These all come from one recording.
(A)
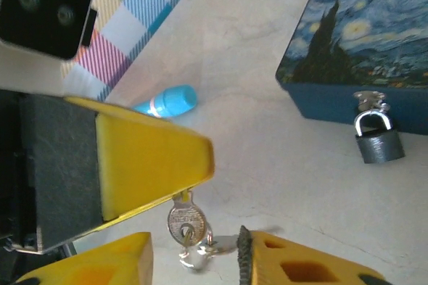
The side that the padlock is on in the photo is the right.
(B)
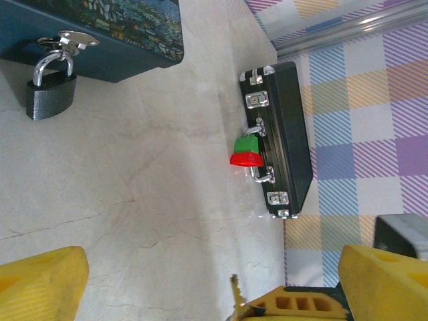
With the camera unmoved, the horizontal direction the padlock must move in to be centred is right.
